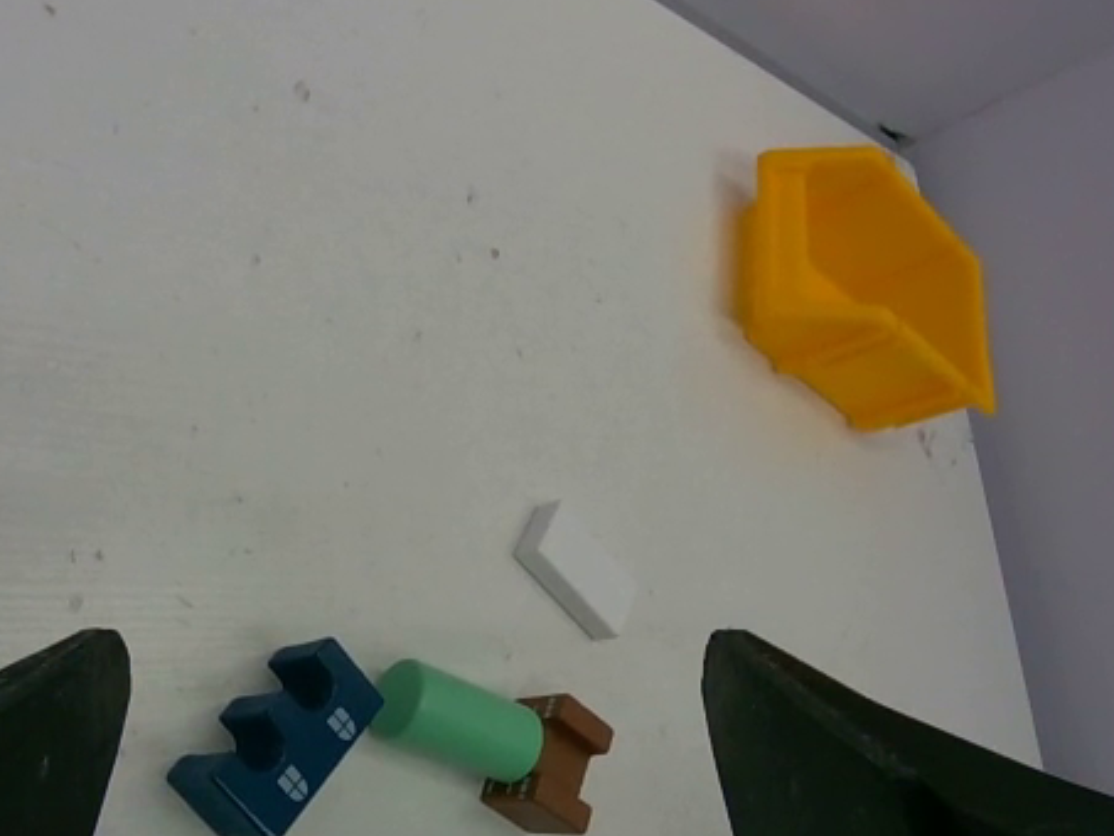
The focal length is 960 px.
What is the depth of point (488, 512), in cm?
39.8
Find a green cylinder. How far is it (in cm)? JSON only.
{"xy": [434, 714], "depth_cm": 32.3}
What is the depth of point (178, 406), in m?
0.313
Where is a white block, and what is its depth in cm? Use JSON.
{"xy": [559, 554], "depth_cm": 40.3}
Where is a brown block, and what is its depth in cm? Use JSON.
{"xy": [544, 802], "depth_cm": 34.6}
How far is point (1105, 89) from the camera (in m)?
0.752
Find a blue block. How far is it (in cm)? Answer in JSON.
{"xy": [291, 733], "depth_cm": 28.2}
